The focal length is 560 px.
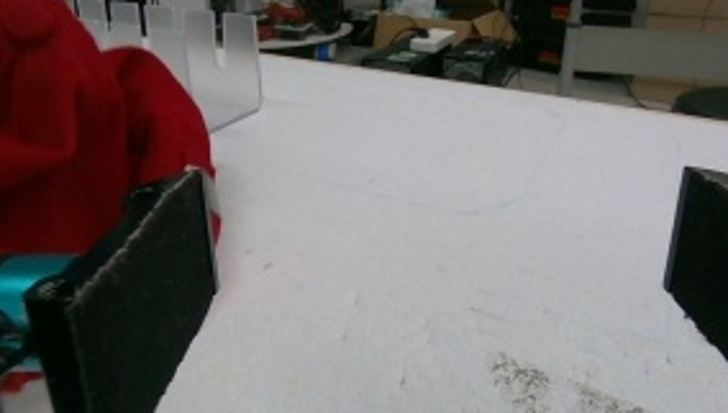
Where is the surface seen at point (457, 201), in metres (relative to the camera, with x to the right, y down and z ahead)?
(0.047, -0.003, 0.277)

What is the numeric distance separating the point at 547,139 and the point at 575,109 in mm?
69

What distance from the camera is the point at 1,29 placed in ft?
0.66

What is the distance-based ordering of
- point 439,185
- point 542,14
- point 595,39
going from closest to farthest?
point 439,185 → point 595,39 → point 542,14

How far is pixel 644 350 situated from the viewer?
0.604 ft

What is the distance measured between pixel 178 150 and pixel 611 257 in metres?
0.19

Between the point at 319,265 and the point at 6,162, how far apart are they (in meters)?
0.12

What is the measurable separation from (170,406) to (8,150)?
98 millimetres

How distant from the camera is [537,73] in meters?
2.62

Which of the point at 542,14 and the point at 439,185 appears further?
the point at 542,14

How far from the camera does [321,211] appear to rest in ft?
0.88

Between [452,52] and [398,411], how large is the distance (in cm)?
170.1

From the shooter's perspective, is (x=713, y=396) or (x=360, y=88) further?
(x=360, y=88)

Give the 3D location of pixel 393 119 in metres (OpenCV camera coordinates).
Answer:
(0.021, -0.060, 0.382)

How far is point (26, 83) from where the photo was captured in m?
0.20

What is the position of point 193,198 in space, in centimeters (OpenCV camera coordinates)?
(-2.8, -0.1, 9.3)

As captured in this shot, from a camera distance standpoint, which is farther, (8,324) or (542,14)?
(542,14)

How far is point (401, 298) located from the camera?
8.30 inches

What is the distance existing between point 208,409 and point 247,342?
1.11 inches

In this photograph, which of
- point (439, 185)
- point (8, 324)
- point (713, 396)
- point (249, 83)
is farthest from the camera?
point (249, 83)

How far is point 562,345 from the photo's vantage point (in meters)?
0.19

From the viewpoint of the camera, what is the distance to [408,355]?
0.18m

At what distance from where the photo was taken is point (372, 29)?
2726 millimetres
